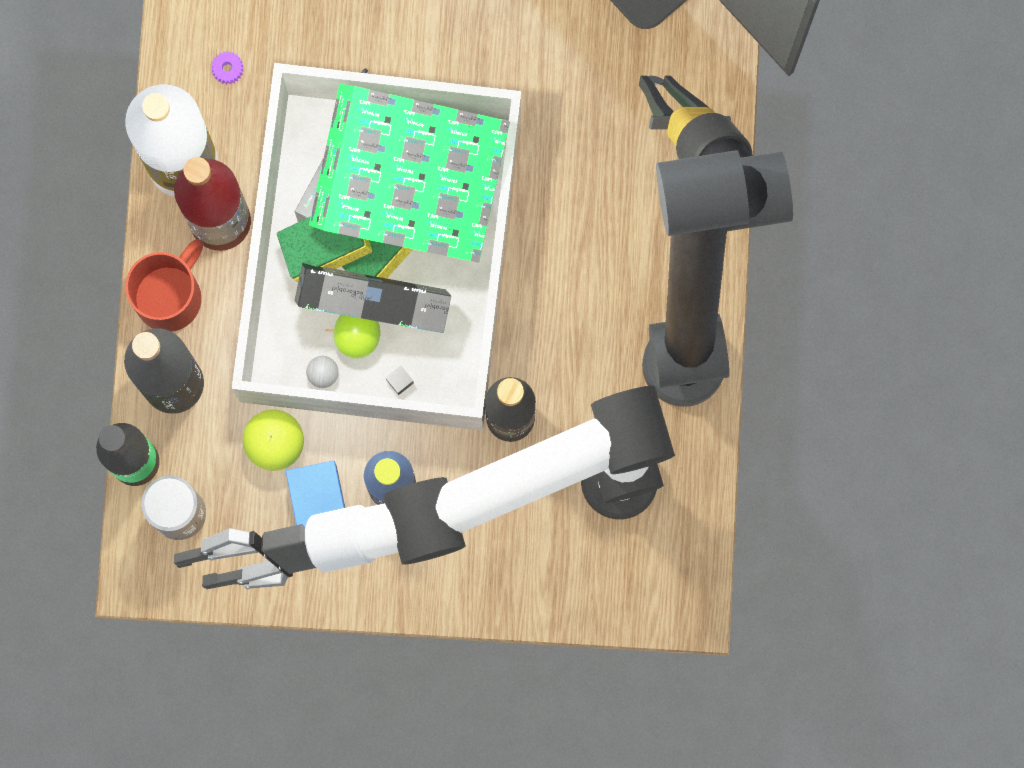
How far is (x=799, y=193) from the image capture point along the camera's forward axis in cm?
474.8

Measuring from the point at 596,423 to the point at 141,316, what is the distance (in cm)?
71.5

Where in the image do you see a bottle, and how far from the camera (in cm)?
(212, 203), 375.2 cm

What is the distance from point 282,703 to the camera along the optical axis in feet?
15.225

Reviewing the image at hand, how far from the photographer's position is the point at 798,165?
4754 millimetres

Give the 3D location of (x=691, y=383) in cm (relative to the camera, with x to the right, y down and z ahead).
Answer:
(21.8, -0.1, 388.9)

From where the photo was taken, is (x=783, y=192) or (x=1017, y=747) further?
(x=1017, y=747)

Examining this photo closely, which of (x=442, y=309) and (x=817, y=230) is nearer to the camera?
(x=442, y=309)

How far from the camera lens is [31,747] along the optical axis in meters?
4.632

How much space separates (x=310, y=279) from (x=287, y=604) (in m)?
0.402

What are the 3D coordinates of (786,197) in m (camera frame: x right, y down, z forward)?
(0.295, -0.201, 3.452)

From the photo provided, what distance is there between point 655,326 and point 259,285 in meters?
0.490

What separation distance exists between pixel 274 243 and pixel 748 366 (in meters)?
0.997

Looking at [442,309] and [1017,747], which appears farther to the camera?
[1017,747]

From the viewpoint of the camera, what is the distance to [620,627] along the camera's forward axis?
3.897m

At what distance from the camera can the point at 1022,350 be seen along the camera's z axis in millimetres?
4714

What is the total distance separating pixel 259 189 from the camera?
12.640 ft

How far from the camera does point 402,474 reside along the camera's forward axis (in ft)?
12.452
